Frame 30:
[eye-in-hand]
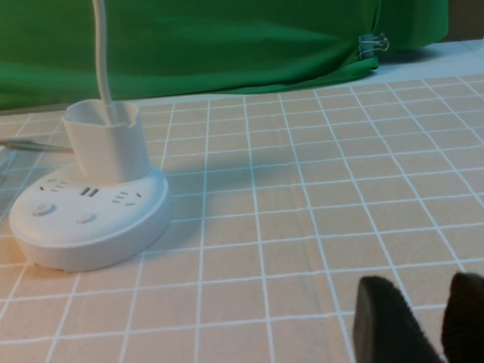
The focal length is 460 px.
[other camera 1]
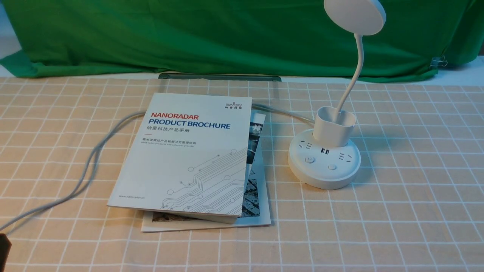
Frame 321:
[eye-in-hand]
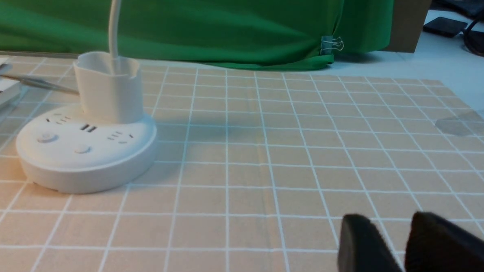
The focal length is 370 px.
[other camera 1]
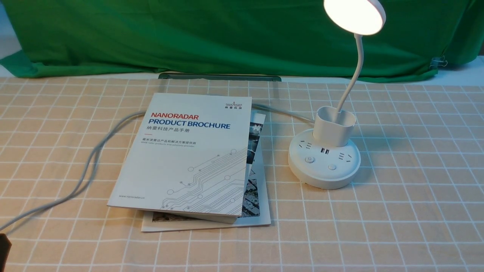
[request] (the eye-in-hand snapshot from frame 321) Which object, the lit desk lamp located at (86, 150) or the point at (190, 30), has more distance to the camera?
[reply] point at (190, 30)
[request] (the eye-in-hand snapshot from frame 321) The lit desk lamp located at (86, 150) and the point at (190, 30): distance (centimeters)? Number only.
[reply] 33.9
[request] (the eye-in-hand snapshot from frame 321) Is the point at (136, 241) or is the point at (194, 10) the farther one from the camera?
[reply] point at (194, 10)
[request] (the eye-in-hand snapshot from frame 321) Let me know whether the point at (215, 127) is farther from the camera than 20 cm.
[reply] Yes.
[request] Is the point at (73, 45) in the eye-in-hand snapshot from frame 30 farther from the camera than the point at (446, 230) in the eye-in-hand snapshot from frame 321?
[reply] Yes.
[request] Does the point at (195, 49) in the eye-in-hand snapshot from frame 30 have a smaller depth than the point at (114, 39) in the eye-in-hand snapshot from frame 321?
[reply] No.
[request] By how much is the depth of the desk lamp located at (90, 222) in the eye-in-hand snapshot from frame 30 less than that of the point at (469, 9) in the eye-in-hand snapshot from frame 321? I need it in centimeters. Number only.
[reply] 78.1
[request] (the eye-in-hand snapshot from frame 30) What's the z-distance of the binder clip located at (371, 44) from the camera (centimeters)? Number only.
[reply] 63.7
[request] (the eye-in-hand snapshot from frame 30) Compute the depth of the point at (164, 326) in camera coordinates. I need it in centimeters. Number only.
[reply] 31.1
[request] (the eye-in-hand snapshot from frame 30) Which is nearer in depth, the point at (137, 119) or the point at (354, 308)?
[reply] point at (354, 308)
